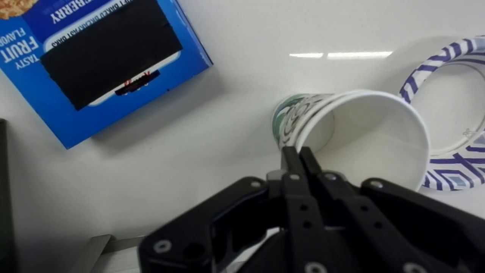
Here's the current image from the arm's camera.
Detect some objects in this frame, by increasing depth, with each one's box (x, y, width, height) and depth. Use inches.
1. blue cardboard box: [0, 0, 212, 149], 8.5 in
2. patterned paper plate: [400, 36, 85, 155], 11.7 in

